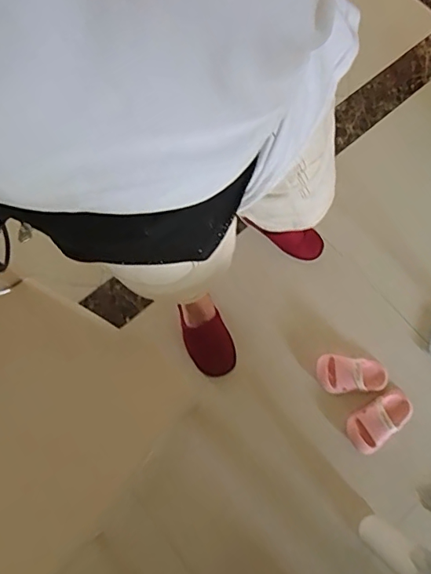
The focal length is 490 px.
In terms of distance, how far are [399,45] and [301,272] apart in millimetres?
883

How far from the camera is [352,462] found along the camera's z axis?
124.7 cm

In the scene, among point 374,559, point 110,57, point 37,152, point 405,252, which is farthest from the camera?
point 405,252

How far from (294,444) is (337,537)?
0.730ft

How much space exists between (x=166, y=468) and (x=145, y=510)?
10.8 centimetres

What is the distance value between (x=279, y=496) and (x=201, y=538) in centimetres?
21.1

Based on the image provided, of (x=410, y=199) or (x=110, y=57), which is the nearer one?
(x=110, y=57)

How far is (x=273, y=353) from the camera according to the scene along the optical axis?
133.0 cm

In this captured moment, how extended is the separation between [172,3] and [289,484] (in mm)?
1224

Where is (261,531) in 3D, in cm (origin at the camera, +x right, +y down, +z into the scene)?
(11.3, 58.1, 124.8)

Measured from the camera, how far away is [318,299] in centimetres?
136.7

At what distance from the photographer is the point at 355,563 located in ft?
3.877

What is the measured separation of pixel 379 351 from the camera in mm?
1331

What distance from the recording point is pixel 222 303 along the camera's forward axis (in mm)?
1336

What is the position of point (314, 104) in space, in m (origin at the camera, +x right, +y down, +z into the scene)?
(0.099, -0.183, 0.470)

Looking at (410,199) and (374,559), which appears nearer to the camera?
(374,559)

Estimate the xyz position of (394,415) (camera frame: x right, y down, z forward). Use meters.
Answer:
(0.444, 0.313, 1.228)

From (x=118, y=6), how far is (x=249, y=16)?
0.211 ft

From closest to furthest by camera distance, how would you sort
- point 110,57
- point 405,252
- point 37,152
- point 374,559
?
point 110,57
point 37,152
point 374,559
point 405,252

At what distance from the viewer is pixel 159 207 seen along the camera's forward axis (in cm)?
36.0

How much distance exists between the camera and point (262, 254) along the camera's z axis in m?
1.366

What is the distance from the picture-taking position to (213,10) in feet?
0.736

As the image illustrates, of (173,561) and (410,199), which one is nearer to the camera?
(173,561)
